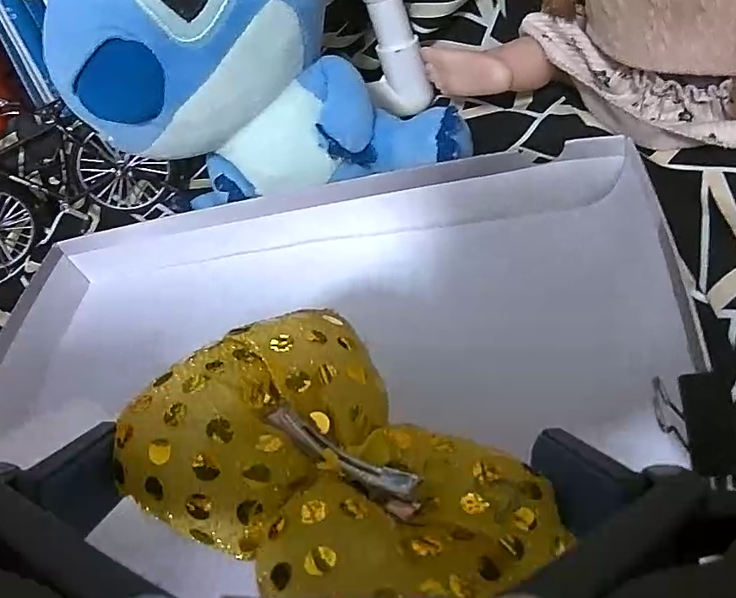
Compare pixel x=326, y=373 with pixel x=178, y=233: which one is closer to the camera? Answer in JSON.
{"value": "pixel x=326, y=373"}
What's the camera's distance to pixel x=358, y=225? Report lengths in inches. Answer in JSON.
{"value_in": 10.9}
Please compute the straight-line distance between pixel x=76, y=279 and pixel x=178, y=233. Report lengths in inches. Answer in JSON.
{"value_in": 3.1}
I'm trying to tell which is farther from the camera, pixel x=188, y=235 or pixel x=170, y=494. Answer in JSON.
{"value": "pixel x=188, y=235"}
